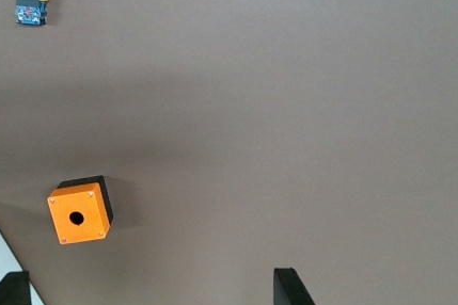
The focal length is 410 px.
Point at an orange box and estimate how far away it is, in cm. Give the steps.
Location: (78, 204)
Opposite edges: (73, 180), (88, 240)
Apparent size = √((88 − 73)² + (240 − 180)²) = 62 px
True size ≈ 9.5 cm
Depth = focal length × true size ÷ apparent size = 410 × 9.5 ÷ 62 = 62.8 cm
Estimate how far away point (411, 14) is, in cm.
57.5
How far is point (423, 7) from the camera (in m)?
0.57
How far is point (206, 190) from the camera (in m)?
0.66
